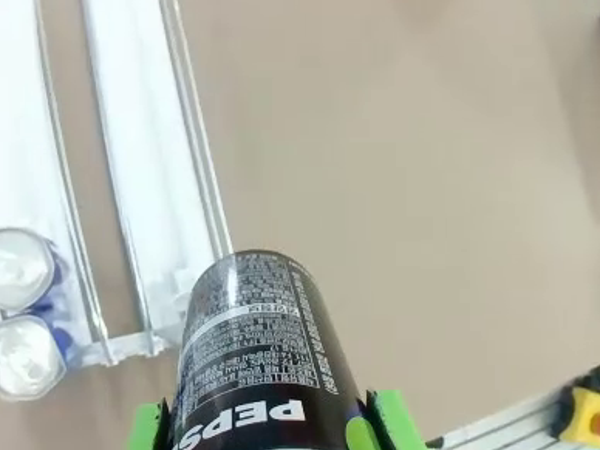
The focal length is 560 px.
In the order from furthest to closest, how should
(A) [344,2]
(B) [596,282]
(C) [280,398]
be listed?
(B) [596,282], (A) [344,2], (C) [280,398]

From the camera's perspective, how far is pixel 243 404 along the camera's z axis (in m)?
0.116

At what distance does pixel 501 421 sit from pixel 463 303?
0.275 metres

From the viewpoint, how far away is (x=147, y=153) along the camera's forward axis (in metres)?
0.467

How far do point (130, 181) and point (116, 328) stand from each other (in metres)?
0.125

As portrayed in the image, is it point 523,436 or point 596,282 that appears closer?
point 596,282

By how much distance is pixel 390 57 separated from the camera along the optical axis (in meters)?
0.562

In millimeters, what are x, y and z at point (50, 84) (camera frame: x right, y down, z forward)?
(-217, -128, 449)

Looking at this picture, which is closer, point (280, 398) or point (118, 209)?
point (280, 398)

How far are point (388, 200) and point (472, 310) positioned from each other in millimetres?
144

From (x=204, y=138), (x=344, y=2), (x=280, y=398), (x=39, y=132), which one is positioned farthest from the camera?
(x=344, y=2)

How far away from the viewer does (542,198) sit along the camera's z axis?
603 millimetres

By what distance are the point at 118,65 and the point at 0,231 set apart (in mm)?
226

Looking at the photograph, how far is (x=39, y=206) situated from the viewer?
1.415 ft

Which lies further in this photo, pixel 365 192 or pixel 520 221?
pixel 520 221

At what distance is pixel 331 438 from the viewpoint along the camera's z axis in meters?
0.108

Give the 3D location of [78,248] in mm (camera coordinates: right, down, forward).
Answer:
(-184, 18, 439)

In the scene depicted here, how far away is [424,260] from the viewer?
543mm

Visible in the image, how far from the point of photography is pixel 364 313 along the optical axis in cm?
51.6

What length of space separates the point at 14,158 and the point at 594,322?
2.132 ft

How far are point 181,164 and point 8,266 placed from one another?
0.206 meters

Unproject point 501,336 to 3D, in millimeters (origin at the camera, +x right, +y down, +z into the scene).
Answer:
(217, 115, 563)

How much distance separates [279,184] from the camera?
50.6 cm
